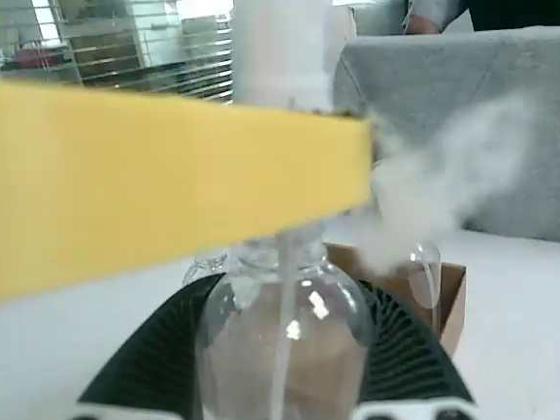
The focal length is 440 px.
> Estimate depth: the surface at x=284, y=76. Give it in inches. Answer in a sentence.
Relative to the camera, the surface at x=284, y=76 sits at a depth of 3.2in.
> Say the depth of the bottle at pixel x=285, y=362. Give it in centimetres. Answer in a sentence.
The bottle at pixel x=285, y=362 is at a depth of 9.4cm.
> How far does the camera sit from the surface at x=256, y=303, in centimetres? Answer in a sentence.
The camera is separated from the surface at x=256, y=303 by 9.4cm.
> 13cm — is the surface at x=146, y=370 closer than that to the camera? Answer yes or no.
Yes
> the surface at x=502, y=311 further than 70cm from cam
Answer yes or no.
No
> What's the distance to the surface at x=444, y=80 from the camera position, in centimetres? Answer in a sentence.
The surface at x=444, y=80 lies at roughly 39.7cm from the camera.
